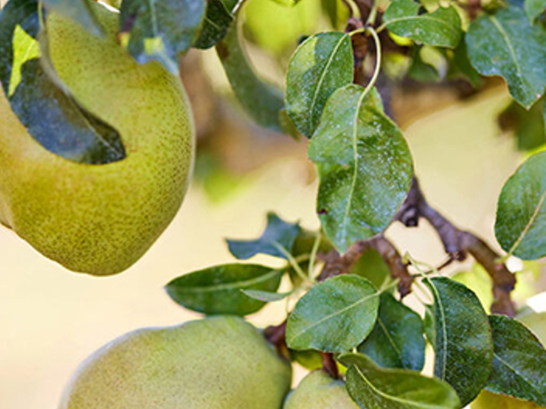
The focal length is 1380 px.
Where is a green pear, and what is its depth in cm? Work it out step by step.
Location: (76, 190)
Opposite edges: (52, 259), (116, 15)
Size in the image = sqrt((116 - 52)^2 + (259 - 15)^2) = 252 px
Real size: about 8.5 cm
Distance from the camera = focal length * real size / size in the image = 1380 * 8.5 / 252 = 46.5 cm
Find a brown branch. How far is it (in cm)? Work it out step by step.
Location: (462, 247)
Opposite edges: (407, 196), (514, 305)
Size in the image = sqrt((514 - 407)^2 + (305 - 196)^2) = 153 px
Real size: about 6.2 cm
Distance from the camera = focal length * real size / size in the image = 1380 * 6.2 / 153 = 55.9 cm
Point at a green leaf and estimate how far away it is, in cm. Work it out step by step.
Location: (358, 167)
Opposite edges: (357, 85), (359, 239)
Size in the image = sqrt((359 - 357)^2 + (239 - 85)^2) = 154 px
Real size: about 5.0 cm
Distance from the camera = focal length * real size / size in the image = 1380 * 5.0 / 154 = 44.8 cm
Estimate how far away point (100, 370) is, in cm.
51.6
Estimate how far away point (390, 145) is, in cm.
45.1
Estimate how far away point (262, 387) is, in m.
0.534
